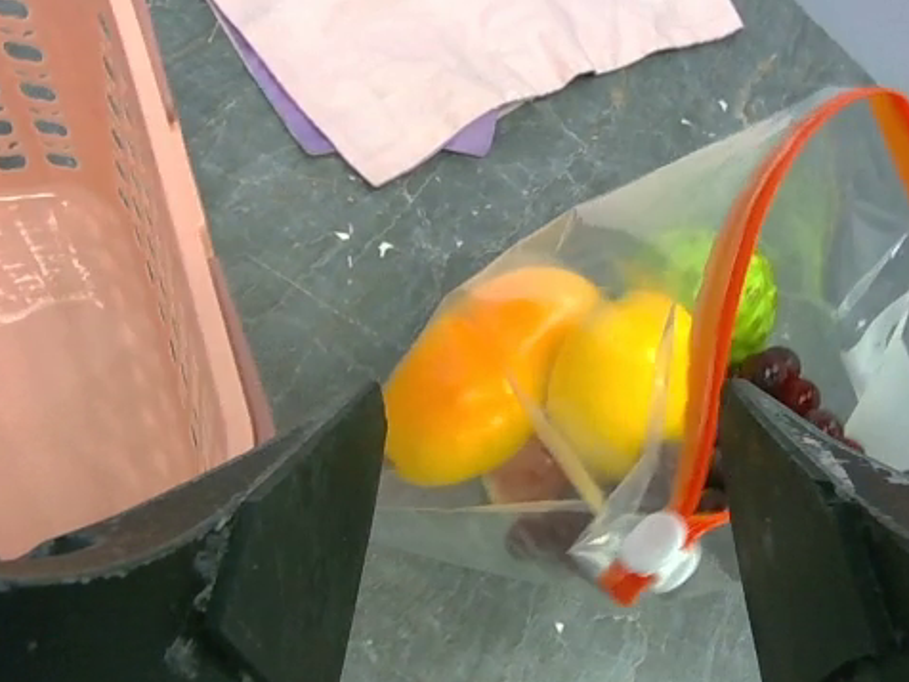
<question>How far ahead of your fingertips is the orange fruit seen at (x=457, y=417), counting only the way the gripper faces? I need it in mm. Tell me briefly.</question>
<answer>Roughly 77 mm ahead of the tips.</answer>
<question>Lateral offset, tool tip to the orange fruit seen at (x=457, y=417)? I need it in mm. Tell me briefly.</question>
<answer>39 mm left, more or less.</answer>
